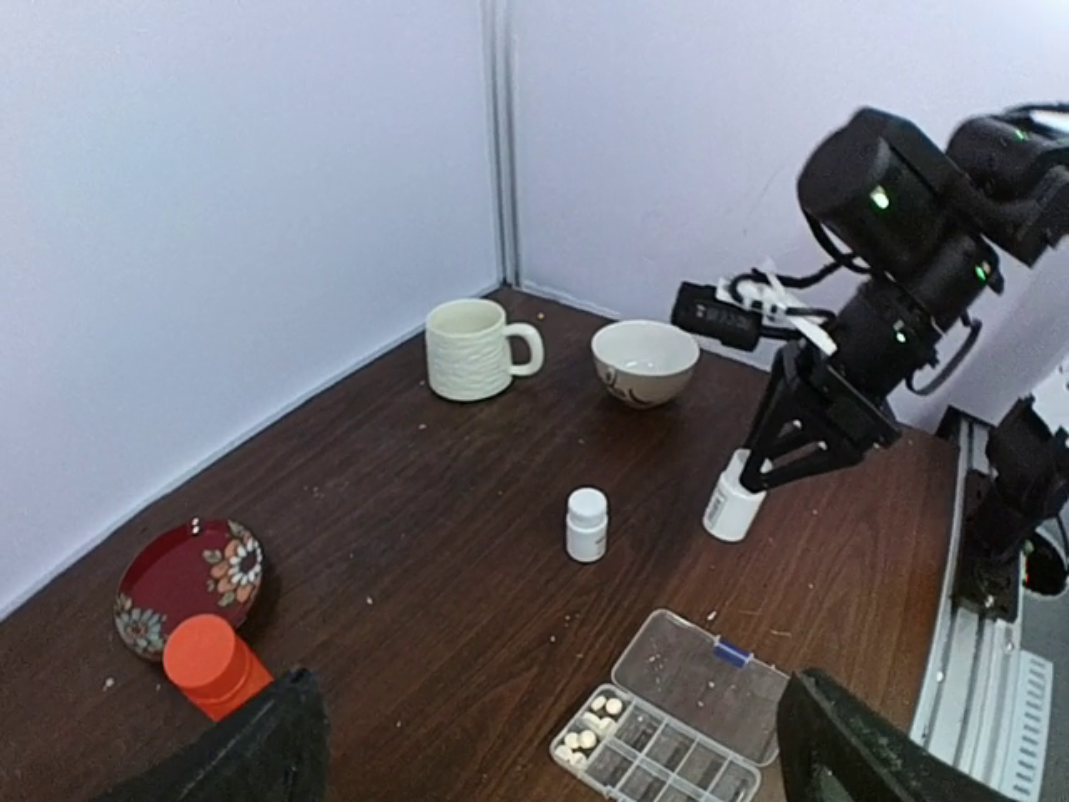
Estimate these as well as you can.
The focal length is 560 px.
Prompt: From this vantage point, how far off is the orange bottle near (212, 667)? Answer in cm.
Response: 26.1 centimetres

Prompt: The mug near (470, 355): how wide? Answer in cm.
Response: 13.1 centimetres

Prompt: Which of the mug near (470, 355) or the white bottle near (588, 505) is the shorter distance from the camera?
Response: the white bottle

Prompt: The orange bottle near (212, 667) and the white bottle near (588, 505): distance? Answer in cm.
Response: 29.0 centimetres

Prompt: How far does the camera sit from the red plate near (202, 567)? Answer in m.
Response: 0.434 metres

